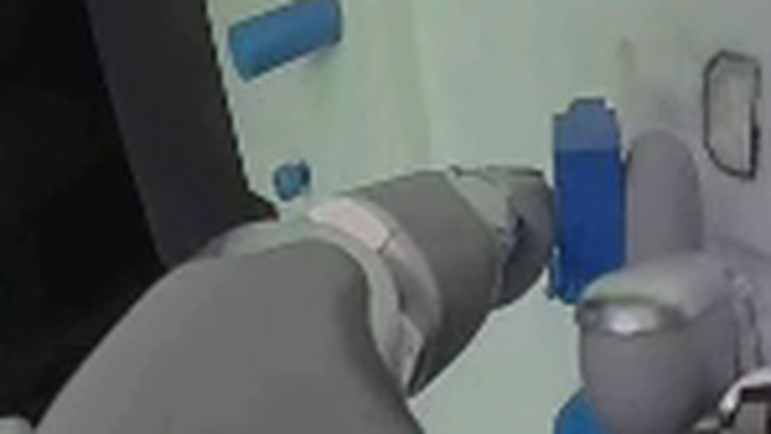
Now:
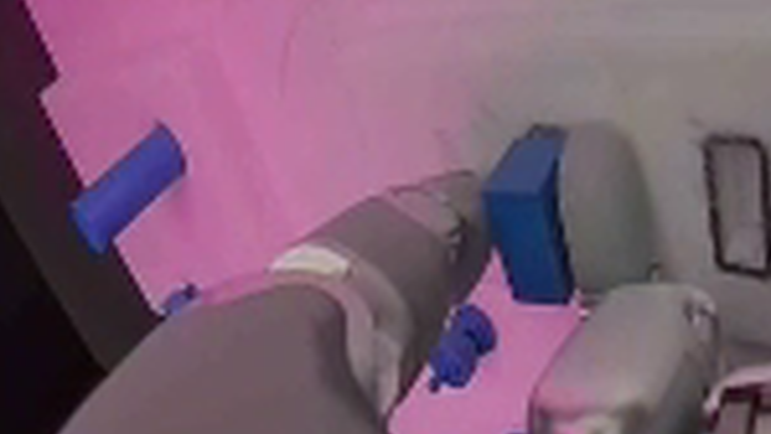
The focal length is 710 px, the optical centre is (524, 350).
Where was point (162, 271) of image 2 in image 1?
[276, 145]
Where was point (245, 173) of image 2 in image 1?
[401, 56]
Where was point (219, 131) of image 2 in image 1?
[384, 10]
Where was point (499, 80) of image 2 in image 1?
[700, 2]
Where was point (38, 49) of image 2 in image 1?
out of view
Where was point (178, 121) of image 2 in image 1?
out of view
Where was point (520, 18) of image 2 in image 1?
out of view
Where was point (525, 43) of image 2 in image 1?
out of view
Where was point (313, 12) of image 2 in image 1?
out of view
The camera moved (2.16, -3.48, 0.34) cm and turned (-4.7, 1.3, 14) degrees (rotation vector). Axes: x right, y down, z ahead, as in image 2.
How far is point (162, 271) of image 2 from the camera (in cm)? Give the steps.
Match in image 1: (276, 145)
Lens distortion: too large to triangulate
Estimated depth ≈ 26.1 cm
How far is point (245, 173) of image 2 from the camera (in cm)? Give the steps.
Match in image 1: (401, 56)
Lens distortion: too large to triangulate
Estimated depth ≈ 19.7 cm
